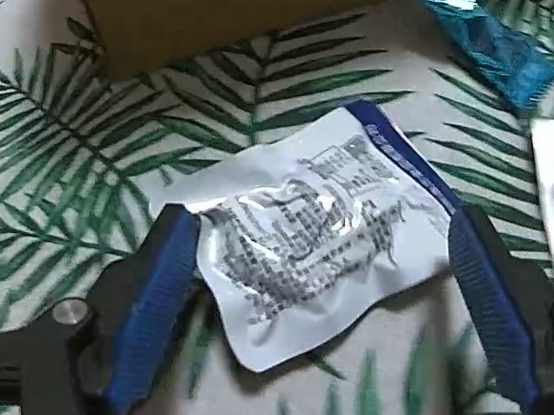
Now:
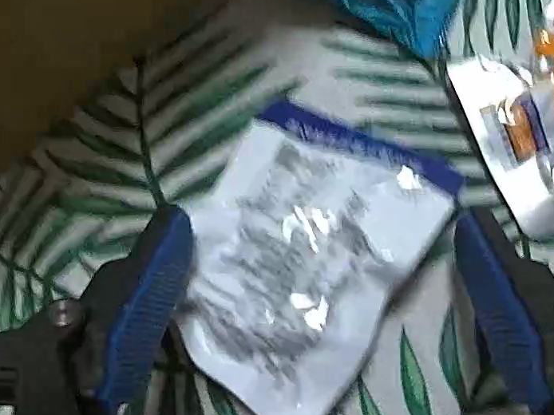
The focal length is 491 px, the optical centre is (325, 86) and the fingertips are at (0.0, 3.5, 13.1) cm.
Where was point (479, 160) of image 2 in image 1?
[536, 205]
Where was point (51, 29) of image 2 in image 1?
out of view
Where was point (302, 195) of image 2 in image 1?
[358, 180]
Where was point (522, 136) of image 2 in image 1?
out of view
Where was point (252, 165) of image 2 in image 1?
[325, 139]
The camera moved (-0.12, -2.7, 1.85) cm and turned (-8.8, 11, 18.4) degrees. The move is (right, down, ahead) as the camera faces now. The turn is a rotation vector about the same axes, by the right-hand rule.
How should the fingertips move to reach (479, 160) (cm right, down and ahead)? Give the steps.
In image 1: (536, 205)
Lens distortion: significant, but it mostly cancels in the depth
Without the rotation = (536, 205) rotated by (8.8, -11, -18.4) degrees = (443, 71)
Disparity in y = 71 - 160 = -89 px
Pixels from centre = 71 - 86 = -15 px
Depth = (focal length * move down - pixels from centre * move ahead) / disparity = (491 * (-2.7) - (-15) * 1.85) / (-89) = (-1325.7 - (-27.75)) / (-89) = -1297.95 / (-89) = 14.6 cm
Right of the camera: about 4.8 cm
Down from the camera: about 2.3 cm
From the fingertips = (right, down, depth) - fingertips = (4.8, 2.3, 14.6) - (0.0, 3.5, 13.1) = (4.8, -1.2, 1.5) cm
If I closed now, would that point be between the fingertips? no
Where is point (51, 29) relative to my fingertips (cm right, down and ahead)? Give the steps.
In image 1: out of view, so can't triangulate
Estimated depth: about 12.7 cm
Right of the camera: about -8.0 cm
Down from the camera: about -1.7 cm
From the fingertips = (right, down, depth) - fingertips = (-8.0, -1.7, 12.7) - (0.0, 3.5, 13.1) = (-8.0, -5.2, -0.4) cm
If I closed now, would that point be between the fingertips? no
